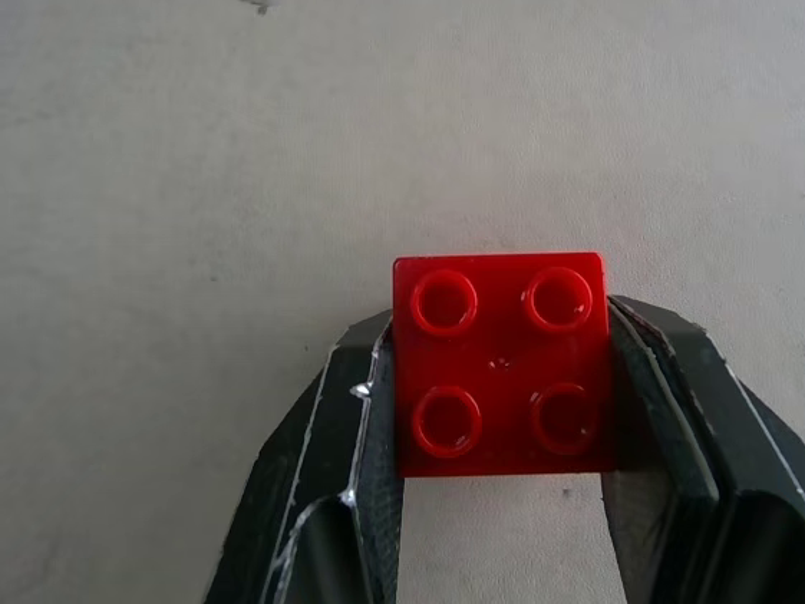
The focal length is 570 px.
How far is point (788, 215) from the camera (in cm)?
12.1
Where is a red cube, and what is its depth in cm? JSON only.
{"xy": [502, 342], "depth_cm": 7.9}
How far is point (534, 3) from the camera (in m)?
0.132
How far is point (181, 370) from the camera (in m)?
0.108
